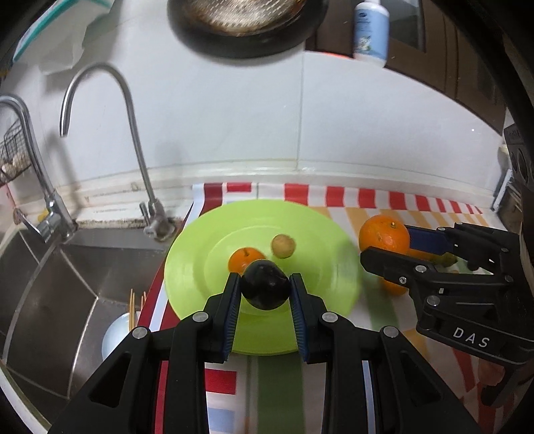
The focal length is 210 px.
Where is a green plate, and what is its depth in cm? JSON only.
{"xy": [320, 234], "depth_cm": 26.1}
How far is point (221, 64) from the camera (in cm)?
22.6
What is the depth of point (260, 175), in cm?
33.3
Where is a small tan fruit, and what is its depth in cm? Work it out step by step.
Location: (283, 246)
Endpoints: (270, 246), (296, 246)
Size in pixels = 296 − 270 = 26 px
True size ≈ 2.9 cm
Distance from the camera = focal length × true size / size in pixels = 210 × 2.9 / 26 = 23.4 cm
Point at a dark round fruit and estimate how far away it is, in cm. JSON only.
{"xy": [265, 289], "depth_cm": 10.8}
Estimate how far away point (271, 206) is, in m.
0.299
